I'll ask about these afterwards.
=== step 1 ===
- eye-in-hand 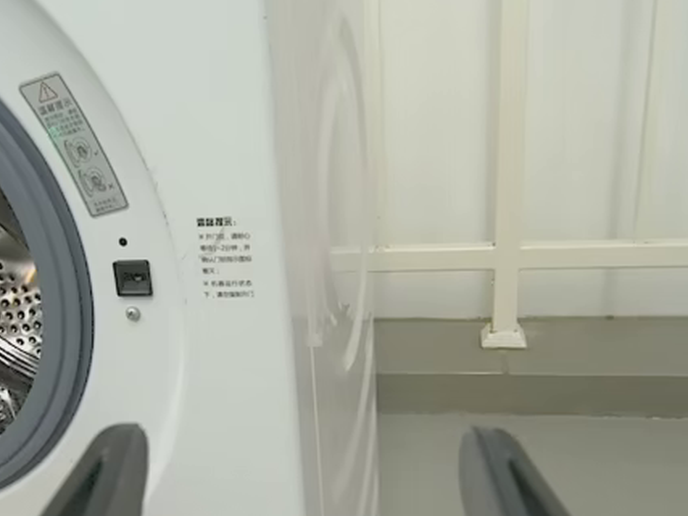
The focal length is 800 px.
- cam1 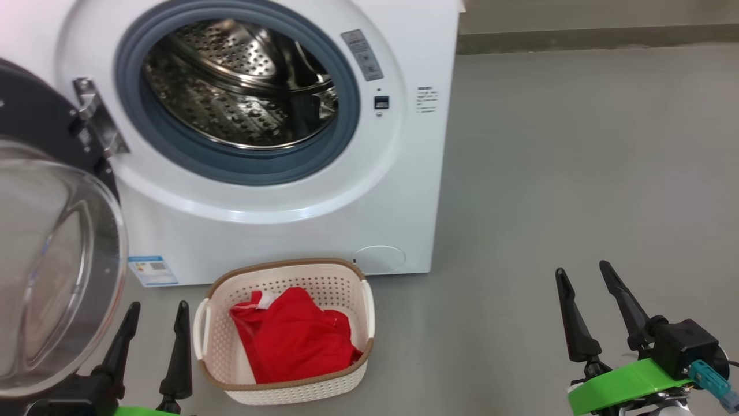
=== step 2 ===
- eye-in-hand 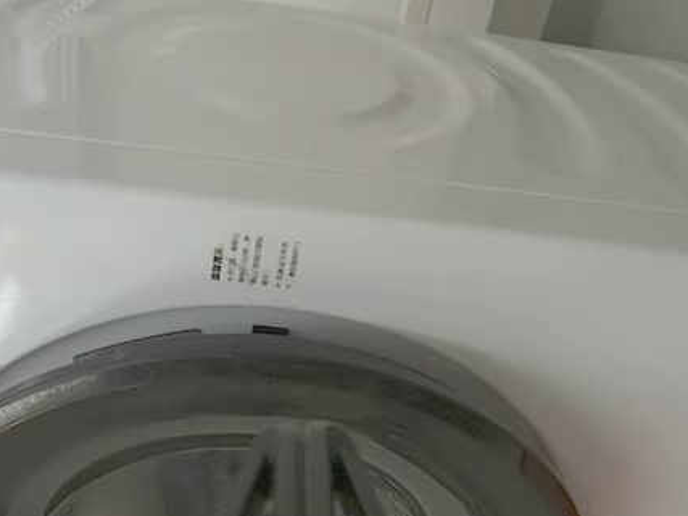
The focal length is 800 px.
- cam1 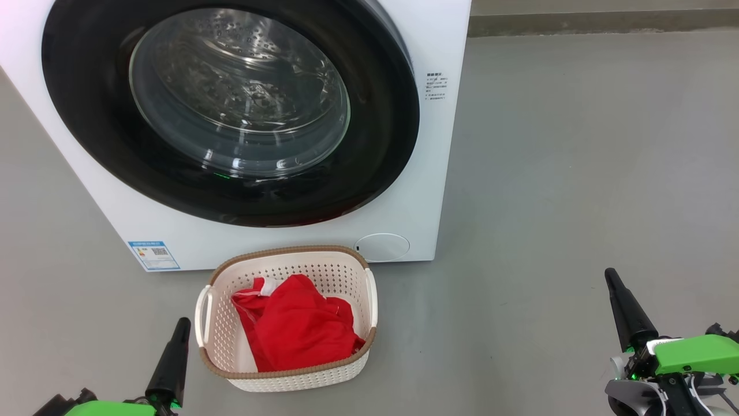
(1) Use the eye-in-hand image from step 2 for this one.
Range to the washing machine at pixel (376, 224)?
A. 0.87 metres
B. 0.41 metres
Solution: B
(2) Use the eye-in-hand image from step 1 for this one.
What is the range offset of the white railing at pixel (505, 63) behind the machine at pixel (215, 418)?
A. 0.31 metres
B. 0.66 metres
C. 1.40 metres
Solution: B
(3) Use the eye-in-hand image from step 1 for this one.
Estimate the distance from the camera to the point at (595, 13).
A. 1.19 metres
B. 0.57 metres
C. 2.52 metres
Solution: A
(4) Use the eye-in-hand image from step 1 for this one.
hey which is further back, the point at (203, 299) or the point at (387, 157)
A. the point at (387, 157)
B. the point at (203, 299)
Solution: A
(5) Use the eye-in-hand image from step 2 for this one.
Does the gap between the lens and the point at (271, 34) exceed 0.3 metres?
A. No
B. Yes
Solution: B
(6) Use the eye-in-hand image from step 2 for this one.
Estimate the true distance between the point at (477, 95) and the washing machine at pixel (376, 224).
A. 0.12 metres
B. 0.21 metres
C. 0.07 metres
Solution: B
